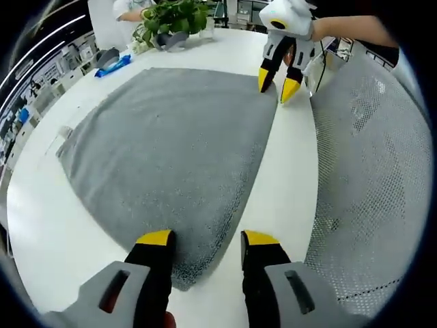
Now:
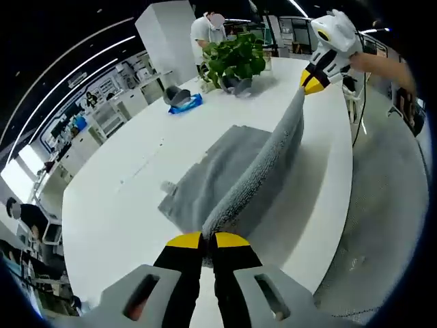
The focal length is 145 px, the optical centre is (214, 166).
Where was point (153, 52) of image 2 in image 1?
[99, 30]
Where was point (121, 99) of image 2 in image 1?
[61, 81]
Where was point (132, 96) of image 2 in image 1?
[71, 77]
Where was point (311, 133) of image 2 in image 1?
[251, 73]
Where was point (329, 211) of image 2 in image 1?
[290, 150]
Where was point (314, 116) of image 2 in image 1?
[256, 62]
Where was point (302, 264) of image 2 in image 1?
hidden
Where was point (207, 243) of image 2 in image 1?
on the gripper
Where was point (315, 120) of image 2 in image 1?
[257, 65]
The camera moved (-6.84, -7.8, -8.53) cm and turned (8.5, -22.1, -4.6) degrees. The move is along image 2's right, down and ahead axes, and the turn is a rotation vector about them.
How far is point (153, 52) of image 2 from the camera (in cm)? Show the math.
In image 1: (99, 30)
Lens distortion: too large to triangulate
Depth by eye ≈ 259.1 cm
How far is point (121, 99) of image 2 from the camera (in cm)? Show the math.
In image 1: (61, 81)
Lens distortion: too large to triangulate
Depth by eye ≈ 202.6 cm
